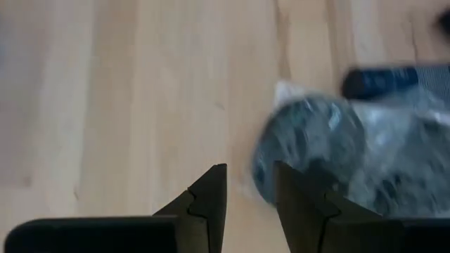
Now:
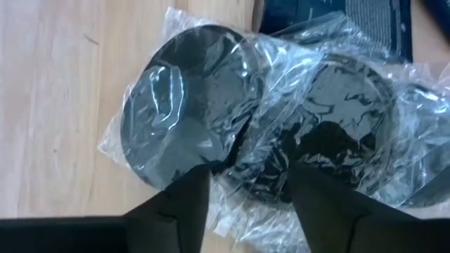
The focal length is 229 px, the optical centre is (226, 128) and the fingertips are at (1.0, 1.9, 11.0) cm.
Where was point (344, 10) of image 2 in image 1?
[419, 83]
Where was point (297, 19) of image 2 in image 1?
[385, 90]
